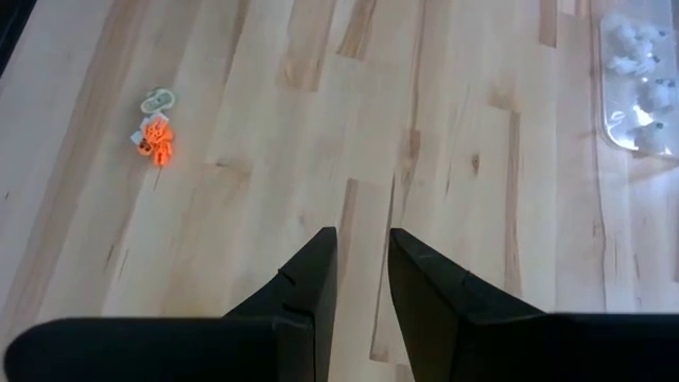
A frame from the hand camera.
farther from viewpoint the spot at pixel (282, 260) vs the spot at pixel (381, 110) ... the spot at pixel (381, 110)
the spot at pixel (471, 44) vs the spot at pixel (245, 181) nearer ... the spot at pixel (245, 181)
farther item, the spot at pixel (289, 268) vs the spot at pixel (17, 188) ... the spot at pixel (17, 188)
